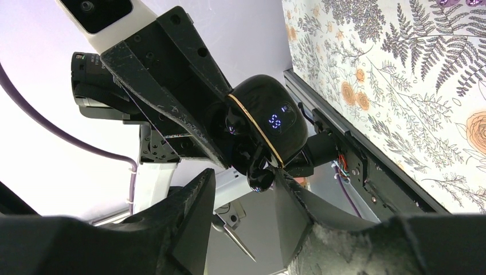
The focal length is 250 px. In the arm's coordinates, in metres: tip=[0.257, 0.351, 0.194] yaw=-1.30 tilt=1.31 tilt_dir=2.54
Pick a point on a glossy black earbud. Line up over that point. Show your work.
Glossy black earbud: at (260, 177)
Where the gripper would land: (252, 167)
Offset right in the image ≈ 0.006 m
Offset up in the image ≈ 0.004 m
Image right, in the arm's axes = (cos(yaw), sin(yaw)) = (cos(-1.30), sin(-1.30)) = (0.267, -0.964)
Image up, in the arm's axes = (-sin(yaw), cos(yaw)) = (0.964, 0.267)
Move = offset right · image right + offset up · image up = 0.006 · (0.267, -0.964) + 0.004 · (0.964, 0.267) = (0.005, -0.005) m
Target = tip + move = (0.257, 0.351) + (0.005, -0.005) = (0.262, 0.346) m
Distance to move = √(0.005² + (-0.005)²) = 0.007 m
Lined up to begin with (within 0.02 m)? 0.007 < 0.02, so yes
